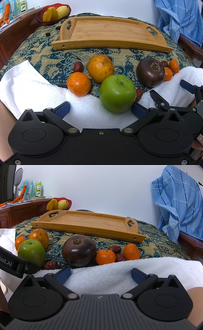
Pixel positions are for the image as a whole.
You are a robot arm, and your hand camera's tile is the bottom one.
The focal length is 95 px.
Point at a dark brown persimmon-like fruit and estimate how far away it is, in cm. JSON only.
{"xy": [79, 251], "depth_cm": 15.1}
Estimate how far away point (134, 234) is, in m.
0.248
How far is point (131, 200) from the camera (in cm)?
71.1
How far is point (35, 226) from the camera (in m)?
0.274
